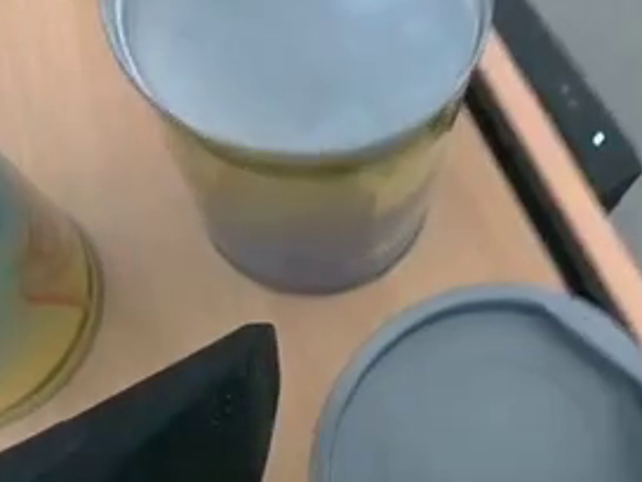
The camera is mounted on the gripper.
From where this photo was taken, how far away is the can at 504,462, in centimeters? Approx. 13 cm.
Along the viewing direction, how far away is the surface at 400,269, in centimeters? Approx. 22 cm.
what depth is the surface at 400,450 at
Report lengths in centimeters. Approx. 13 cm.
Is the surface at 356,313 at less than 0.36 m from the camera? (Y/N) Y.
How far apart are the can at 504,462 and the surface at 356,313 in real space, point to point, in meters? Approx. 0.10 m.
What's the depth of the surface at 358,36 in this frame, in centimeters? Approx. 14 cm.
